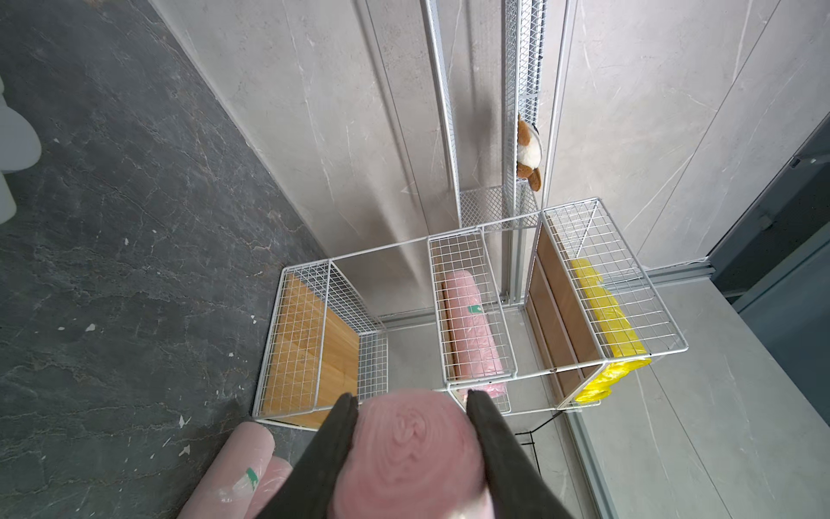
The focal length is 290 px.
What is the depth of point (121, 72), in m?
0.265
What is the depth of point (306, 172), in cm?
50.6
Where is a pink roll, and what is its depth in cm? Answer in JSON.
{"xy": [413, 469], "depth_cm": 7.1}
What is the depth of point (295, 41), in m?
0.369
